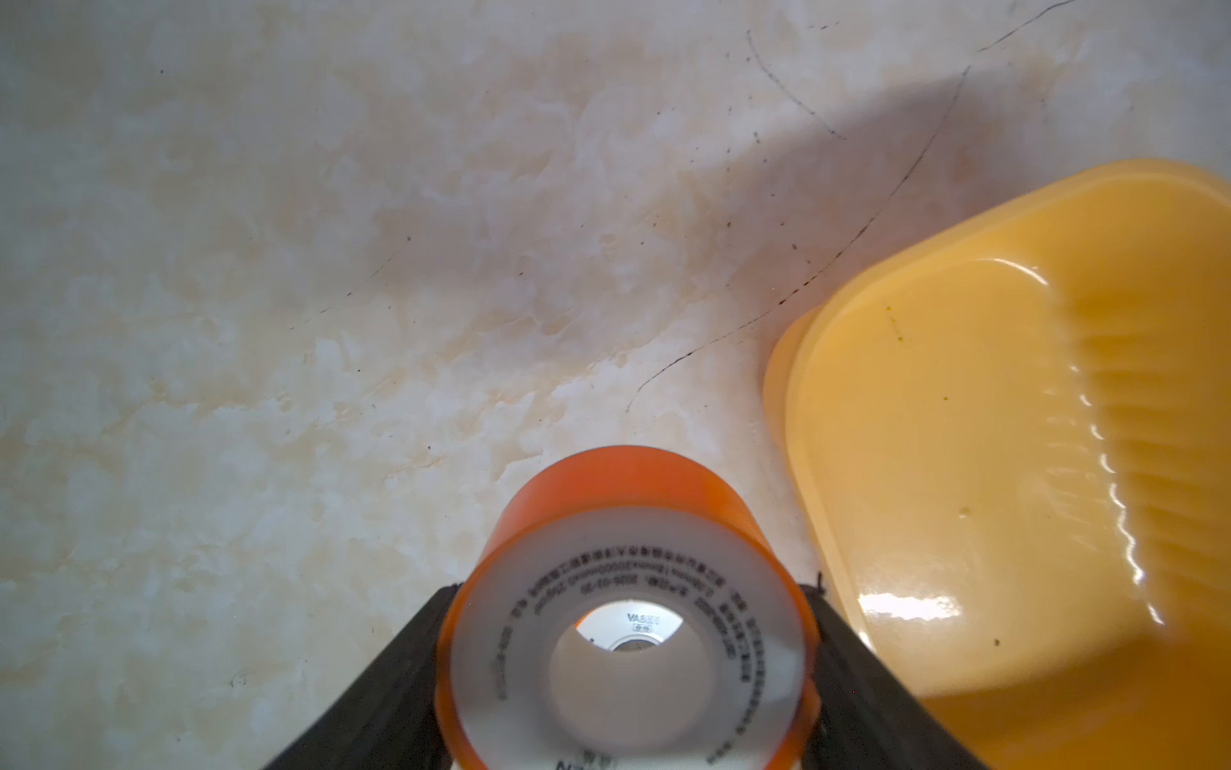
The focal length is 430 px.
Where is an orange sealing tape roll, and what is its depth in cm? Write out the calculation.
Pixel: (626, 527)
Endpoints: (451, 607), (808, 607)
Apparent size = 808 − 451 = 357 px
True size ≈ 5.9 cm
Depth = focal length × true size / apparent size = 430 × 5.9 / 357 = 7.1 cm
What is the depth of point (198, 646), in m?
0.213
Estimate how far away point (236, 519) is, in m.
0.208
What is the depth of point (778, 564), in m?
0.071
